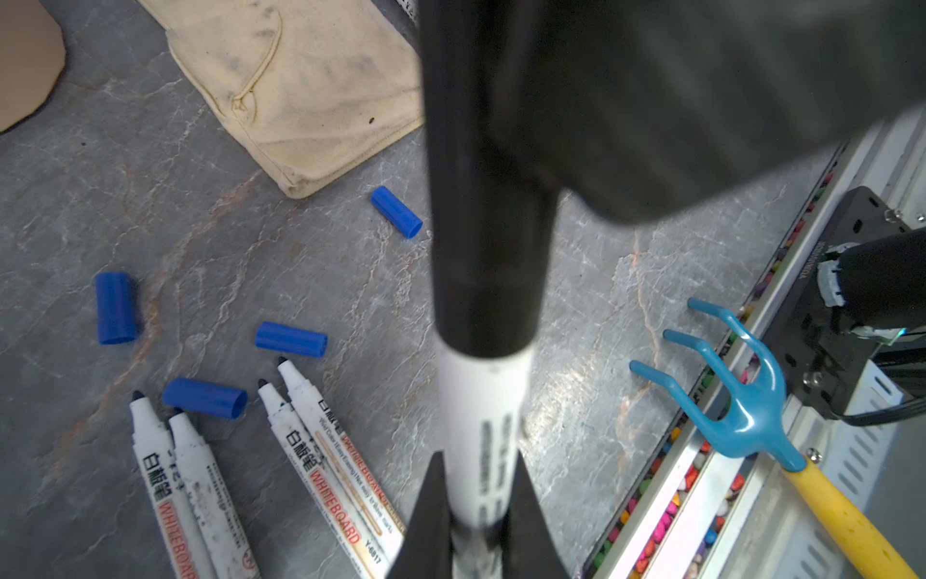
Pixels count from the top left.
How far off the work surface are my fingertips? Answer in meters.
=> ~0.10 m
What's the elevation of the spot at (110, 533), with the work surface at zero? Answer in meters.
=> ~0.00 m
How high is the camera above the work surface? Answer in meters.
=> ~0.21 m
